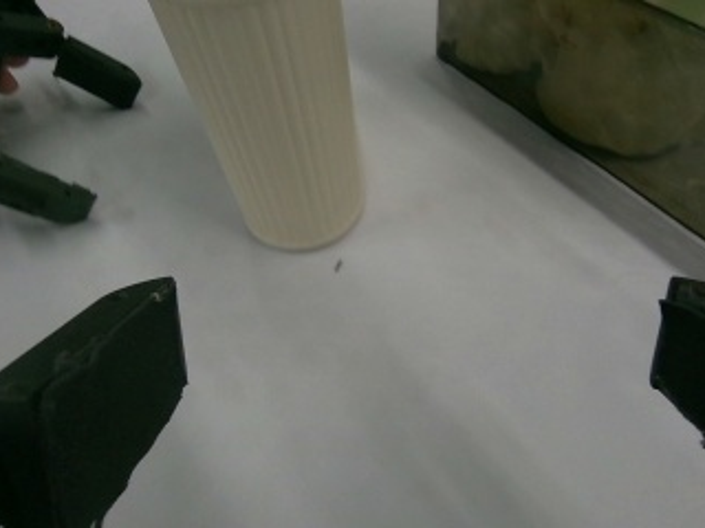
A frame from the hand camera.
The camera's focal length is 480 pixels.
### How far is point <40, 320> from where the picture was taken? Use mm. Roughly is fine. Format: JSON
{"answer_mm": 209}

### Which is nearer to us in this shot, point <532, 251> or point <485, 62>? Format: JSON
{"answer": "point <532, 251>"}

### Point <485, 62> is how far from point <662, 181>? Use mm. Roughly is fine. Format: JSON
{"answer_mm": 106}

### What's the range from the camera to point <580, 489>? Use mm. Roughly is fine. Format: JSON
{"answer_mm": 153}

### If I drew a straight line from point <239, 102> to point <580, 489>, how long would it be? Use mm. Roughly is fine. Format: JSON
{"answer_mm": 170}

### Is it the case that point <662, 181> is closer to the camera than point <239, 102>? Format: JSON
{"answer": false}

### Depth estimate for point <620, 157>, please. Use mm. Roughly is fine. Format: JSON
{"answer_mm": 208}

